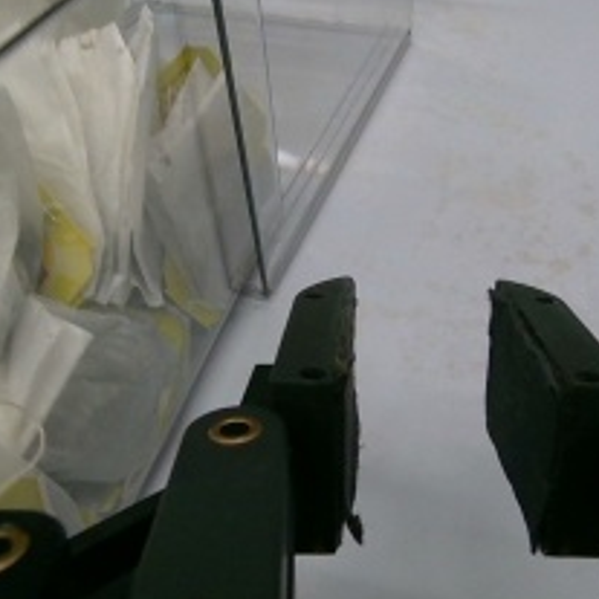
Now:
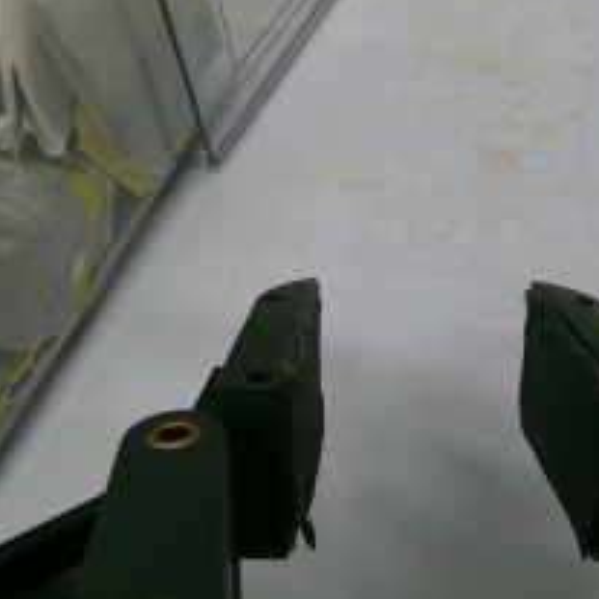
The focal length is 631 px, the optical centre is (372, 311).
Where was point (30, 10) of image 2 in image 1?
[145, 185]
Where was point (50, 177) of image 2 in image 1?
[147, 323]
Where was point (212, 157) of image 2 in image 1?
[266, 288]
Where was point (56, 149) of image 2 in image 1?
[156, 299]
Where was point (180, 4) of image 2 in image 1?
[256, 167]
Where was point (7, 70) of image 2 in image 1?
[125, 237]
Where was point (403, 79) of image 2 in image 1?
[429, 214]
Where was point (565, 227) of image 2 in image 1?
hidden
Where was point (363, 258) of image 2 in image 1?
[410, 386]
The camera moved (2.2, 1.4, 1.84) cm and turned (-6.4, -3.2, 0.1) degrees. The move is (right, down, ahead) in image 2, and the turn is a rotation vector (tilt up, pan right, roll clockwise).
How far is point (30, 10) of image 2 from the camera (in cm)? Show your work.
Same point in image 1: (145, 185)
Lens distortion: small
Corrected for the turn = (145, 185) rotated by (6.4, 3.2, -0.1) degrees = (178, 113)
Parallax in x = 178 − 30 = 148 px
Pixels from centre = 178 − 372 = -194 px
Depth = (focal length × move right − pixels from centre × move ahead) ÷ parallax = (631 × 2.2 − (-194) × 1.84) ÷ 148 = (1388.2 − (-356.96)) ÷ 148 = 1745.16 ÷ 148 = 11.8 cm
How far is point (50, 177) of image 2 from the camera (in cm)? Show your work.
Same point in image 1: (147, 323)
Lens distortion: small
Corrected for the turn = (147, 323) rotated by (6.4, 3.2, -0.1) degrees = (185, 253)
Parallax in x = 185 − 50 = 135 px
Pixels from centre = 185 − 372 = -187 px
Depth = (focal length × move right − pixels from centre × move ahead) ÷ parallax = (631 × 2.2 − (-187) × 1.84) ÷ 135 = (1388.2 − (-344.08)) ÷ 135 = 1732.28 ÷ 135 = 12.8 cm
